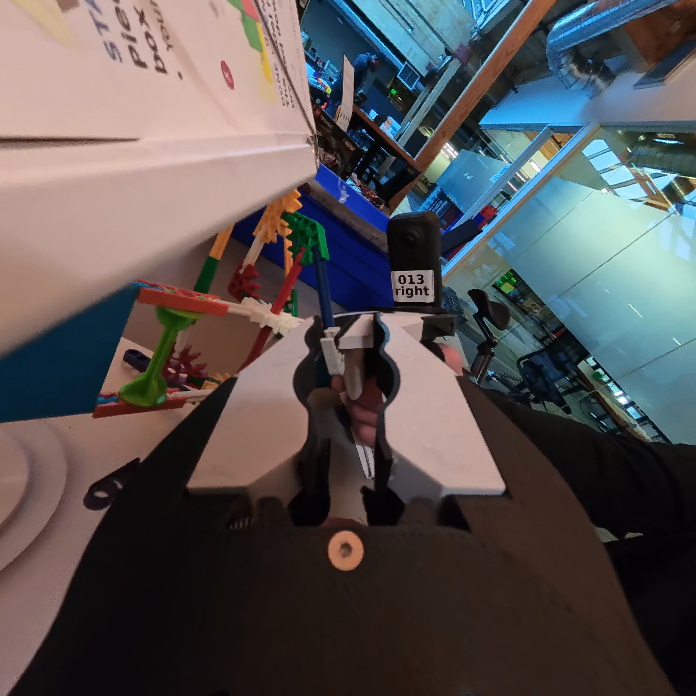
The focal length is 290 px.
| the surface at (571, 500) distance from lens (centimetres) | 6.0 |
| camera depth of the sleeve at (621, 489) (centimetres) | 32.5 |
| d(the surface at (571, 500), the surface at (280, 460)) (centimetres) | 6.3 |
| distance from camera to the surface at (280, 460) (centimetres) | 6.8 |
